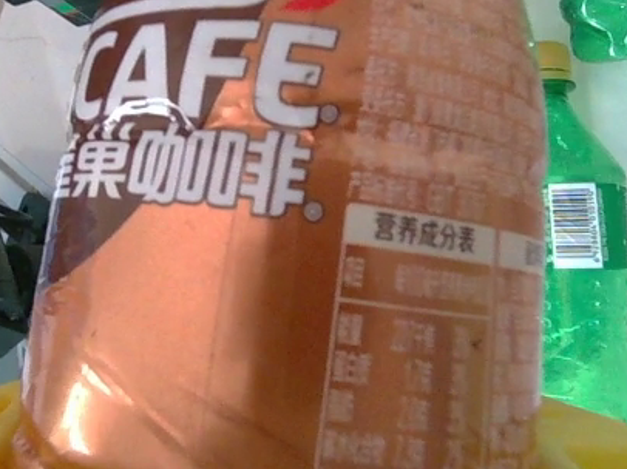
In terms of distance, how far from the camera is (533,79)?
0.076 metres

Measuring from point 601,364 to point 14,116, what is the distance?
478 mm

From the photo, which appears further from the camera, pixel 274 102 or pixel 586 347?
pixel 586 347

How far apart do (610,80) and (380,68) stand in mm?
252

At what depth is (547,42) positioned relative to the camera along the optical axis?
0.830 ft

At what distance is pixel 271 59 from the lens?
6.0 cm

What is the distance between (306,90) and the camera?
0.060m

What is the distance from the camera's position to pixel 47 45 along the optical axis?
0.484 m

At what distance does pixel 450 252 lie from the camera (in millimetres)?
62

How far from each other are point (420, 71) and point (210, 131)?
0.89 inches

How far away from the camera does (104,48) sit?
0.067m

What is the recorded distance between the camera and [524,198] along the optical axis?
0.231ft

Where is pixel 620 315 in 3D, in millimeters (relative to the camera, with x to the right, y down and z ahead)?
(112, 29, 236)

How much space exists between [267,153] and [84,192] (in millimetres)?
22

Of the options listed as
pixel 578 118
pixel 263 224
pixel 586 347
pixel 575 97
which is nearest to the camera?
pixel 263 224

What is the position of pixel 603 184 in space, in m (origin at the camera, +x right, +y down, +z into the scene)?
(0.106, -0.019, 0.233)

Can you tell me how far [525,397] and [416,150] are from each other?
0.098 feet

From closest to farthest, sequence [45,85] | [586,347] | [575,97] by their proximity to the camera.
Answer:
[586,347] < [575,97] < [45,85]

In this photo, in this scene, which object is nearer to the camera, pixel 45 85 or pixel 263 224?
pixel 263 224

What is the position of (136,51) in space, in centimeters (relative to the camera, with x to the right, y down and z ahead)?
(-1.9, -2.0, 6.4)

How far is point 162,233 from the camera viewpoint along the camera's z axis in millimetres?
59

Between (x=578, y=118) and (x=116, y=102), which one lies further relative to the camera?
(x=578, y=118)

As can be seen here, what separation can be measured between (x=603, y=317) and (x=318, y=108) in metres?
0.206
